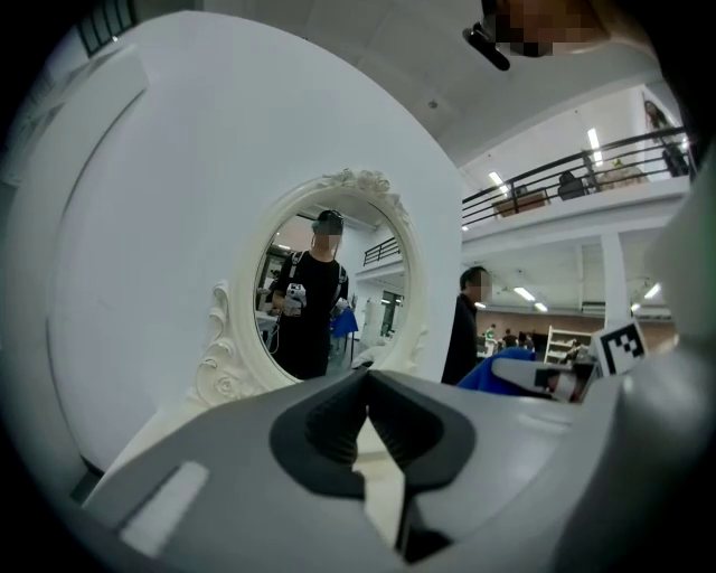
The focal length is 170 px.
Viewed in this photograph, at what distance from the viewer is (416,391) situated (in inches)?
2.93

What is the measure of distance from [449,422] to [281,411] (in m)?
0.064

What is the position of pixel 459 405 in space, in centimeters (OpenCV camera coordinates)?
(4.1, 5.0, 5.6)

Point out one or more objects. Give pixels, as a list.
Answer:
- mirror (331, 296)

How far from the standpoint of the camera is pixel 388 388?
0.277 ft

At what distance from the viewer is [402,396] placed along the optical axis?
7.4cm

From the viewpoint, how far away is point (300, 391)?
0.074 metres

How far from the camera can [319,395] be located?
0.071m

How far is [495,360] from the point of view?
6.68 inches

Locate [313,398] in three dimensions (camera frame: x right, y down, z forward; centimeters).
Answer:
(-2.1, 5.1, 6.7)

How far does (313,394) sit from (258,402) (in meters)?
0.025

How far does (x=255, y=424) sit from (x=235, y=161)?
0.253 metres

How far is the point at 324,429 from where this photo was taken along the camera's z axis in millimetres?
64

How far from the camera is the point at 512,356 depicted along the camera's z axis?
0.165 meters
